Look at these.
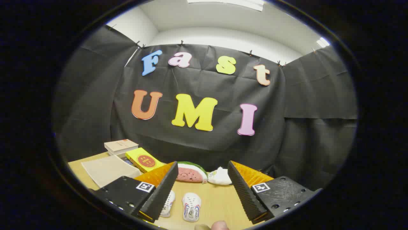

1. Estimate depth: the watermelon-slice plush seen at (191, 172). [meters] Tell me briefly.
Depth: 0.523 m.
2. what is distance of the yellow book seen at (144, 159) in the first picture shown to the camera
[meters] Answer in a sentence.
The depth is 0.548 m.
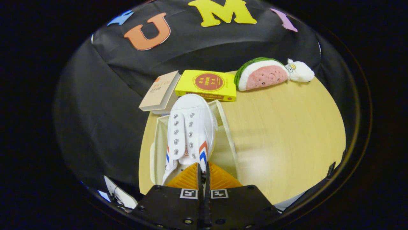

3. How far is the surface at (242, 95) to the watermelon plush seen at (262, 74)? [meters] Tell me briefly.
Best guess: 0.149 m.
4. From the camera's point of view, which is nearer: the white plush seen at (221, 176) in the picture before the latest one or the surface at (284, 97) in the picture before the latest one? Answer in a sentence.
It's the white plush seen at (221, 176) in the picture before the latest one.
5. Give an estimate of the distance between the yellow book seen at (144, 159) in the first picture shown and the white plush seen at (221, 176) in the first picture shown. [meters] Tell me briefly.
~0.518 m
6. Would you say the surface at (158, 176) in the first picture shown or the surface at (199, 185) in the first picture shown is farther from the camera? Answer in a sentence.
The surface at (199, 185) in the first picture shown is the more distant one.
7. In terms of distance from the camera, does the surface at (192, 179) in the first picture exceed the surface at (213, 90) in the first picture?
Nope.
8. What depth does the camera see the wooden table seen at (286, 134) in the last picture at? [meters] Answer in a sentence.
I'd estimate 0.286 m.
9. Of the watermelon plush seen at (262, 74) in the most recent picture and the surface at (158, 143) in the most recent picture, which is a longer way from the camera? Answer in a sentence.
The watermelon plush seen at (262, 74) in the most recent picture is more distant.
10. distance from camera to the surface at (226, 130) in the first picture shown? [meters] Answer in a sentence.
It's roughly 0.844 m from the lens.
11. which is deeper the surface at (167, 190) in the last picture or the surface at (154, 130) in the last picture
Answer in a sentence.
I think the surface at (154, 130) in the last picture.
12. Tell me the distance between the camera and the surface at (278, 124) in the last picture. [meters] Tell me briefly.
Maybe 0.324 m.
